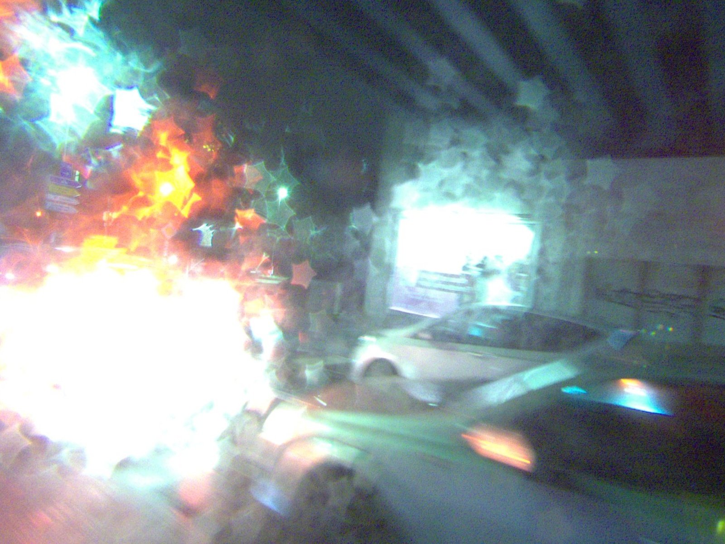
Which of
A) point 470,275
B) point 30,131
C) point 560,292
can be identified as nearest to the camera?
point 560,292

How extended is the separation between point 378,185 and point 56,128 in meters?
23.4

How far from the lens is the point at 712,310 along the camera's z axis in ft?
28.8

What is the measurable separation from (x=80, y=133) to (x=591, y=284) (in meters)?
29.2

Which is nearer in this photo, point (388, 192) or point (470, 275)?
point (470, 275)

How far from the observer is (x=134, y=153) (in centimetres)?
5969

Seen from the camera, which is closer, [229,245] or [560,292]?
[560,292]

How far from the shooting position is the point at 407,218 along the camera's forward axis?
1241cm

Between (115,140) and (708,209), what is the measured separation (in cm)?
3020

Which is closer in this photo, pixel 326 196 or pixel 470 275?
pixel 470 275

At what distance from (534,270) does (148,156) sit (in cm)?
6085

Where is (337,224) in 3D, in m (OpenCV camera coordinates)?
(-1.80, -3.34, 32.58)

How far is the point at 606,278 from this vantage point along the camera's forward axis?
9804 millimetres

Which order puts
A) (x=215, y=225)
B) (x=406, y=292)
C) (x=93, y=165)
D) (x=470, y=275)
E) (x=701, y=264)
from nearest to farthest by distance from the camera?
(x=701, y=264)
(x=470, y=275)
(x=406, y=292)
(x=93, y=165)
(x=215, y=225)

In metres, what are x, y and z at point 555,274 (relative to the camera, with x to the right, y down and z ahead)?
(4.53, 0.06, 10.39)

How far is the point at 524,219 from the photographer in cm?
1062

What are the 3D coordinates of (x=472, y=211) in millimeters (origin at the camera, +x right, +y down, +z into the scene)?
(2857, -1504, 11526)

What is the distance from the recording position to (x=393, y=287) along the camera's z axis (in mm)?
12428

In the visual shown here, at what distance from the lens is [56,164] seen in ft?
88.5

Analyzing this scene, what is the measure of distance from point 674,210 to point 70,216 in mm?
30556

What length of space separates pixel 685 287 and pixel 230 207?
60.5m

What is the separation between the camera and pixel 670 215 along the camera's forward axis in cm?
926

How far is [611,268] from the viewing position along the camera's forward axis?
32.2ft
